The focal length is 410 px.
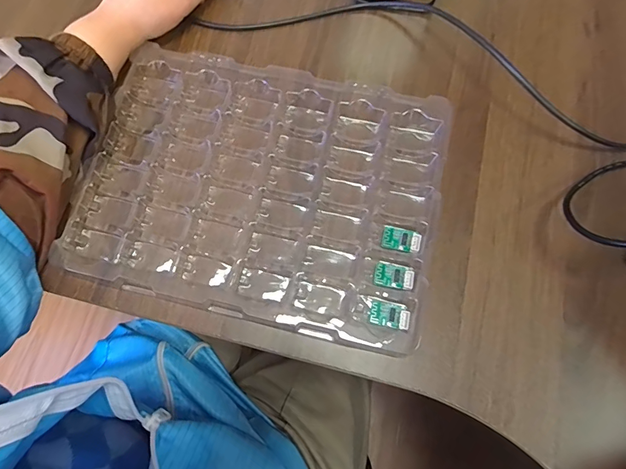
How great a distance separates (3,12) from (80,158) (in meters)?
0.204

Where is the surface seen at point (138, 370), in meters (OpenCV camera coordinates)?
(-0.175, 0.137, 0.399)

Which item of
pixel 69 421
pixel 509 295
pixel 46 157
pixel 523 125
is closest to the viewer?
pixel 69 421

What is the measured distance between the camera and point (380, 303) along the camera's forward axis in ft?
1.033

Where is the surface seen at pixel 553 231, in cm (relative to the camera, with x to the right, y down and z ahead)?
(18.6, -0.2, 34.3)

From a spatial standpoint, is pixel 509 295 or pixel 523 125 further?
pixel 523 125

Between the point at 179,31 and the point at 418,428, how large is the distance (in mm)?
975

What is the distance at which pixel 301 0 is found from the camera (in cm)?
39.8

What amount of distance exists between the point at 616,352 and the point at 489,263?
10.1 centimetres

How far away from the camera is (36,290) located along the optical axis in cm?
30.3

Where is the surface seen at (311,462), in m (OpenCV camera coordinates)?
(-0.003, 0.252, 0.459)

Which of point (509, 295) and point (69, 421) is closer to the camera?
point (69, 421)

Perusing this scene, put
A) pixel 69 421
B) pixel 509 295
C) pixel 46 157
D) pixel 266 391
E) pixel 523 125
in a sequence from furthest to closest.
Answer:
pixel 266 391
pixel 523 125
pixel 509 295
pixel 46 157
pixel 69 421

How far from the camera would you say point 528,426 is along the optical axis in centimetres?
30.4

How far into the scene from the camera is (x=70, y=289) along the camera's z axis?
1.012 ft

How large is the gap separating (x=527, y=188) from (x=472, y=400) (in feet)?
0.568

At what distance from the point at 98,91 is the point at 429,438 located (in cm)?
99.6

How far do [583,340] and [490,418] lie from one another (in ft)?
0.290

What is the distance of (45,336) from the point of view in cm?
102.2

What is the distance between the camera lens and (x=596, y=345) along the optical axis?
316mm

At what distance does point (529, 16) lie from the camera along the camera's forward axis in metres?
0.403

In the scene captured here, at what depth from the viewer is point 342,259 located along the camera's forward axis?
1.069 feet

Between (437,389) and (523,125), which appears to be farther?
(523,125)
